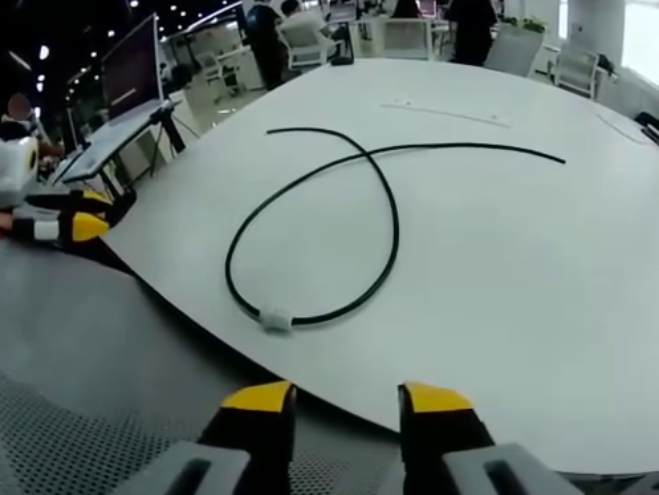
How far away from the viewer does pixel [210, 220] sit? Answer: 0.395 m
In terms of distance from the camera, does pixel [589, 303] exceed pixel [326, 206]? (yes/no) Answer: No
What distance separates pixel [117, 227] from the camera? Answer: 0.472 m
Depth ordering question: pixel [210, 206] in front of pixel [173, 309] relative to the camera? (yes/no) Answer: No
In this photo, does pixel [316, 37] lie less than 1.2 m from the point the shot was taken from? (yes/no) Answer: No
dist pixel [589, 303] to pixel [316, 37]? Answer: 3.038 m
